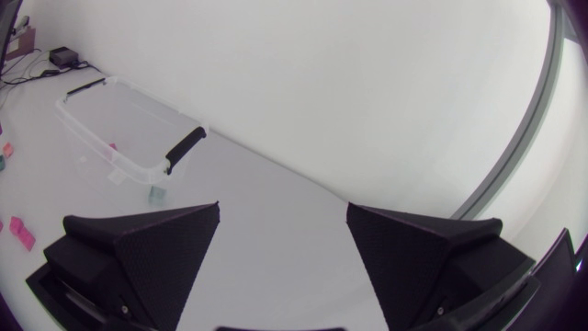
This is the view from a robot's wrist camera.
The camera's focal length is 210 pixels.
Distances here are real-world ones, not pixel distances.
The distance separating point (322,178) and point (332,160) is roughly 7.8 centimeters.
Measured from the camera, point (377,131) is 60.2 centimeters away.
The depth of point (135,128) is 49.2 centimeters.
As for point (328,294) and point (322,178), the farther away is point (322,178).
